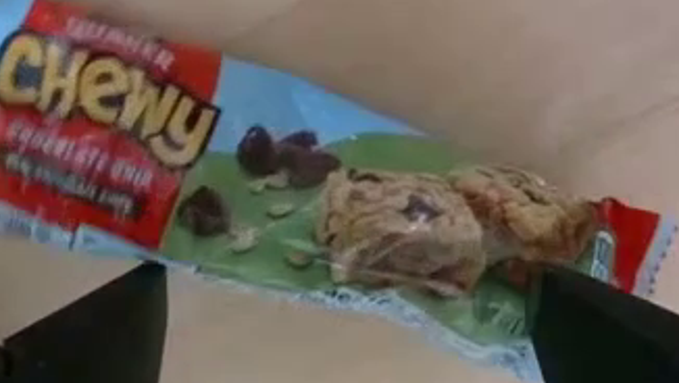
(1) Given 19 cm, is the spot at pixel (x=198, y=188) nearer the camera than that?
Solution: yes
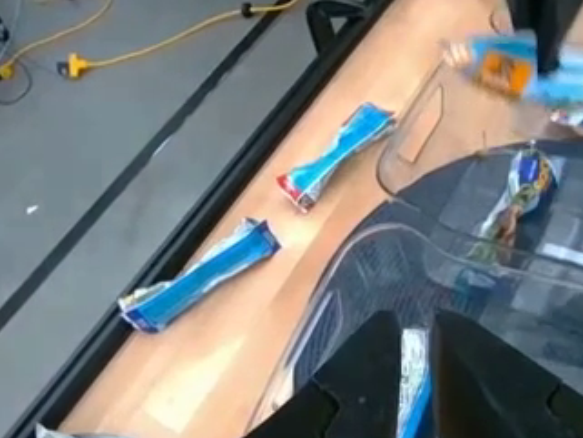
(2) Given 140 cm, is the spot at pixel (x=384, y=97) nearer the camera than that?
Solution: yes
